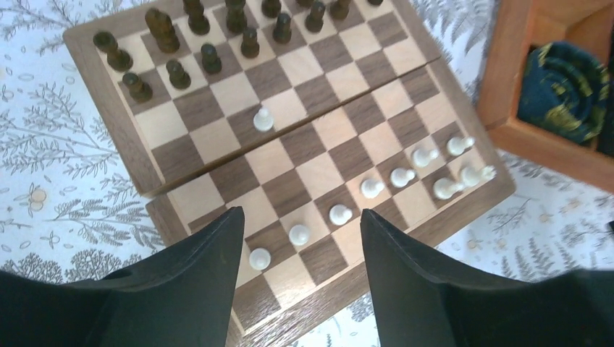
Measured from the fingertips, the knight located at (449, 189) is 0.157 meters away.
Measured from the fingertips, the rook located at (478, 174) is 0.193 meters away.
